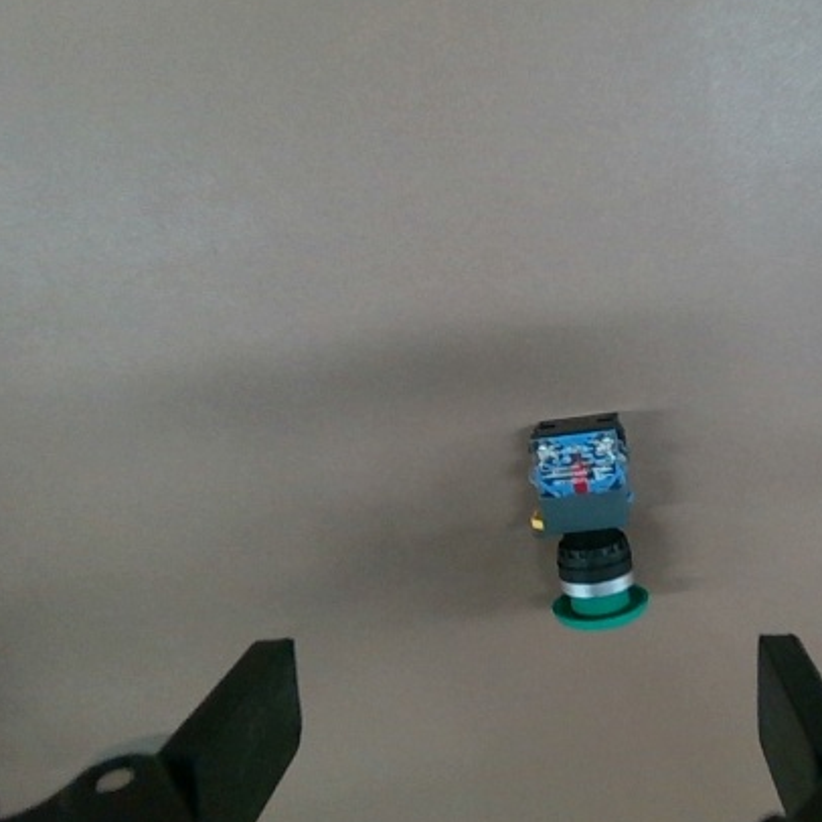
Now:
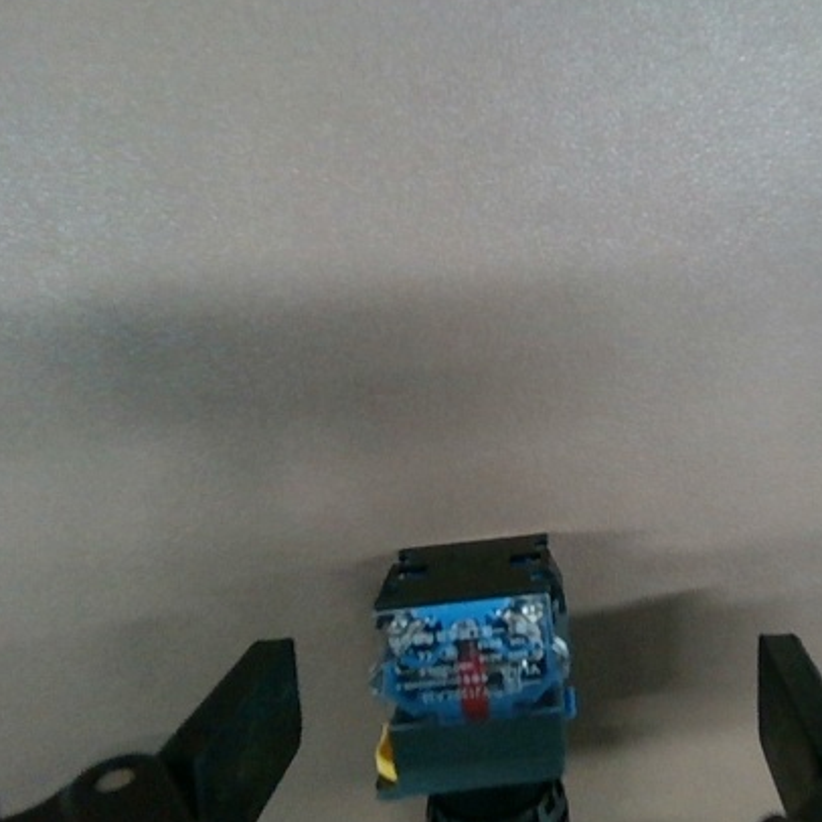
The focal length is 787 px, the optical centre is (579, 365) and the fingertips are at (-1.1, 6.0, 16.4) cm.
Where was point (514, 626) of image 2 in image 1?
[599, 447]
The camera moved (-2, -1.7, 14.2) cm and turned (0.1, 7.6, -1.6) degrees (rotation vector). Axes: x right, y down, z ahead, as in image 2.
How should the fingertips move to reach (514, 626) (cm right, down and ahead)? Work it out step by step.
Match in image 1: (599, 447)
Lens distortion: small
Corrected for the turn = (599, 447) rotated by (-0.1, -7.6, 1.6) degrees = (492, 448)
Shift in y = 448 − 626 = -178 px
Pixels from centre = 448 − 365 = 83 px
Depth = (focal length × move down − pixels from centre × move ahead) / shift = (787 × (-1.7) − 83 × 14.2) / (-178) = (-1337.9 − 1178.6) / (-178) = -2516.5 / (-178) = 14.1 cm
Right of the camera = (x − centre x) × depth / focal length = (514 − 579) × 14.1 / 787 = -1.2 cm
Down from the camera = (y − centre y) × depth / focal length = (626 − 365) × 14.1 / 787 = 4.7 cm
Offset = (right, down, depth) − fingertips = (-1.2, 4.7, 14.1) − (-1.1, 6.0, 16.4) = (-0.1, -1.3, -2.3) cm
Would closing now pinch that exact spot? maybe
